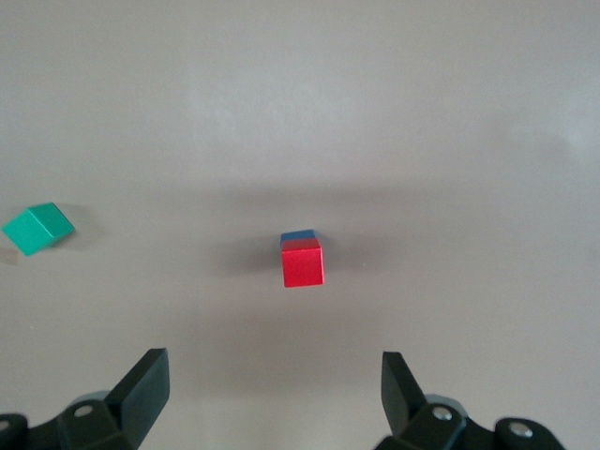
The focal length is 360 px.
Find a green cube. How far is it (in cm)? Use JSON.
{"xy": [37, 228], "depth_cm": 47.2}
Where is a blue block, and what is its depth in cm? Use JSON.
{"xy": [298, 235], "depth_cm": 51.1}
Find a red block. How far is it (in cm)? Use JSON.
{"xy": [303, 261], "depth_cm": 44.6}
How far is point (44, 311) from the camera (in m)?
0.551
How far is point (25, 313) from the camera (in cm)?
55.0
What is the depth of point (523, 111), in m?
0.511
